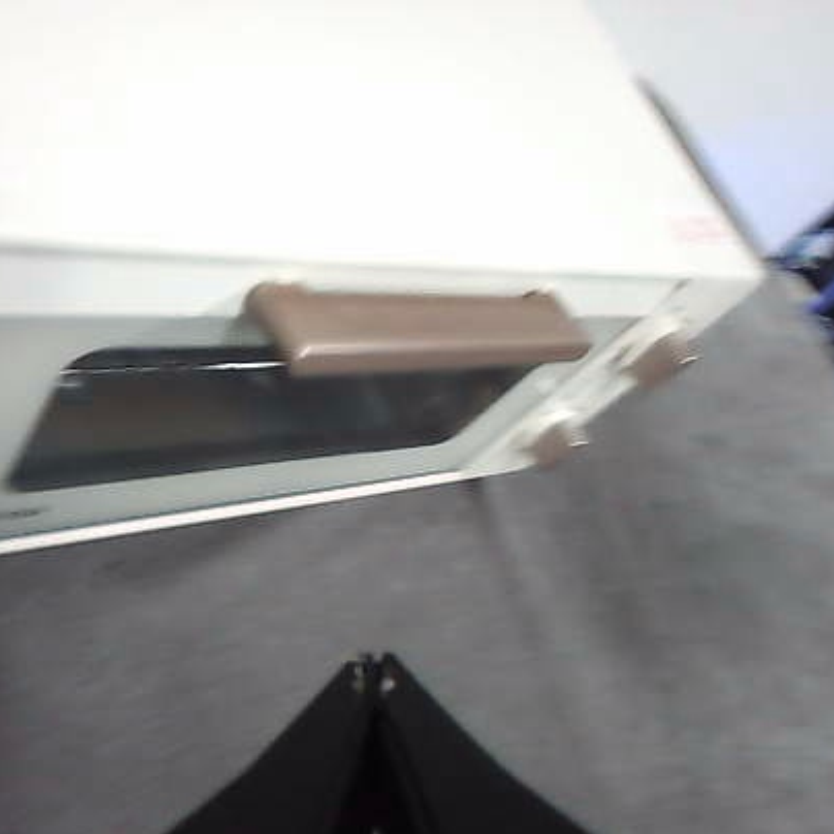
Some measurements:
Up or down relative to the camera picture to get the arm pointing at the brown handle at (413,329)?
A: down B: up
B: up
